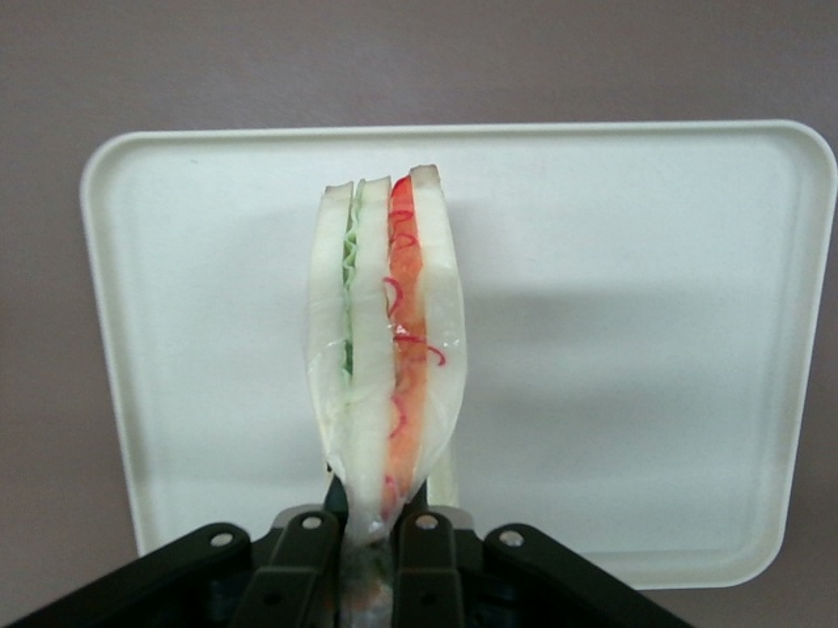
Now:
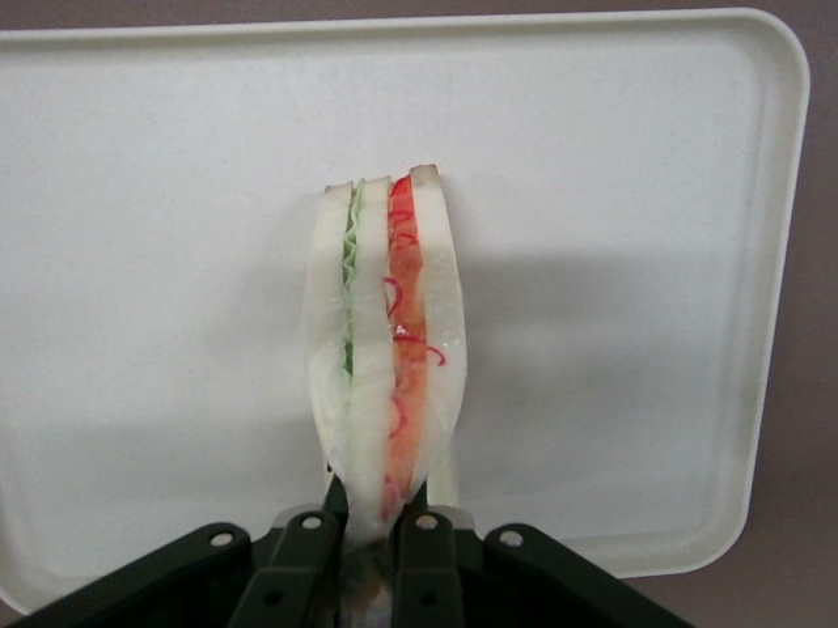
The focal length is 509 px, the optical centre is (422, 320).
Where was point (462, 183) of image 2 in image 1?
[550, 249]
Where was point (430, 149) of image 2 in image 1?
[526, 221]
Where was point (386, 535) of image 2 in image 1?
moved
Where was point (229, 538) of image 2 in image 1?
on the gripper
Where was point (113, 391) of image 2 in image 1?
[255, 405]
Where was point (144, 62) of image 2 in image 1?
[309, 150]
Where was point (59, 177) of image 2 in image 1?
[235, 235]
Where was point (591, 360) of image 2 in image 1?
[649, 395]
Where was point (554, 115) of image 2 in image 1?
[627, 197]
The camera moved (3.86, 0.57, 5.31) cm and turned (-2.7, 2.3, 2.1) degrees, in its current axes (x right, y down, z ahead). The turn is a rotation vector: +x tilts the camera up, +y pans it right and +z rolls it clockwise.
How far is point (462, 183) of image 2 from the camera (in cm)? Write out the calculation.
In image 1: (550, 249)
Lens distortion: small
Without the rotation = (550, 249) rotated by (2.7, -2.3, -2.1) degrees = (526, 221)
Parallax in x = 526 - 462 = 64 px
Pixels from centre = 526 - 422 = 104 px
Depth = (focal length × move right - pixels from centre × move ahead) / parallax = (509 × 3.86 - 104 × 5.31) / 64 = (1964.74 - 552.24) / 64 = 1412.5 / 64 = 22.1 cm
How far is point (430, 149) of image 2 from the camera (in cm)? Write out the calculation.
In image 1: (526, 221)
Lens distortion: small
Without the rotation = (526, 221) rotated by (2.7, -2.3, -2.1) degrees = (502, 193)
Parallax in x = 502 - 430 = 72 px
Pixels from centre = 502 - 422 = 80 px
Depth = (focal length × move right - pixels from centre × move ahead) / parallax = (509 × 3.86 - 80 × 5.31) / 72 = (1964.74 - 424.8) / 72 = 1539.94 / 72 = 21.4 cm
